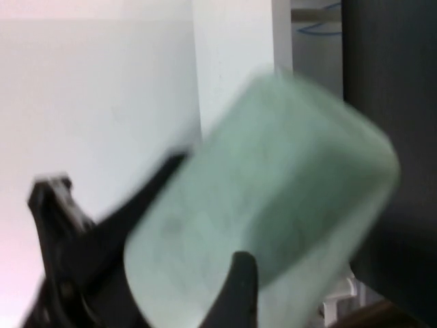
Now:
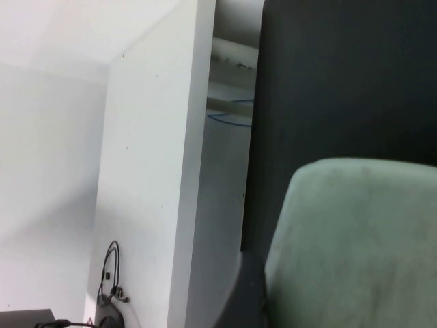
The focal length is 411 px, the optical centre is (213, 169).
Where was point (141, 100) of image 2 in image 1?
[227, 27]
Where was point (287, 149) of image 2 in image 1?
[384, 44]
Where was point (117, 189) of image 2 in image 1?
[218, 120]
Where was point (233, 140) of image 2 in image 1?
[327, 51]
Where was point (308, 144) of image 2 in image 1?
[407, 32]
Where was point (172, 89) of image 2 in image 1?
[255, 7]
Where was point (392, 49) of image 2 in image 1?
out of view
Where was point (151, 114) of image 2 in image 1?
[239, 38]
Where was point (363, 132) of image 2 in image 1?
out of view
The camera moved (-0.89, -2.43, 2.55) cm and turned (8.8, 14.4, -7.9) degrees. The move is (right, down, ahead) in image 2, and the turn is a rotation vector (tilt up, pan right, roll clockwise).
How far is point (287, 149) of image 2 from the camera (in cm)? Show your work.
Match in image 1: (384, 44)
Lens distortion: small
Without the rotation = (384, 44) rotated by (-8.8, -14.4, 7.9) degrees = (279, 132)
Shift in y = 132 - 149 = -17 px
Pixels from centre = 132 - 169 = -37 px
Depth = (focal length * move down - pixels from centre * move ahead) / shift = (411 * (-2.43) - (-37) * 2.55) / (-17) = (-998.73 - (-94.35)) / (-17) = -904.38 / (-17) = 53.2 cm
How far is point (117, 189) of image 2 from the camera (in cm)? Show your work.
Match in image 1: (218, 120)
Lens distortion: small
Without the rotation = (218, 120) rotated by (-8.8, -14.4, 7.9) degrees = (116, 177)
Shift in y = 177 - 189 = -12 px
Pixels from centre = 177 - 169 = 8 px
Depth = (focal length * move down - pixels from centre * move ahead) / shift = (411 * (-2.43) - 8 * 2.55) / (-12) = (-998.73 - 20.4) / (-12) = -1019.13 / (-12) = 84.9 cm
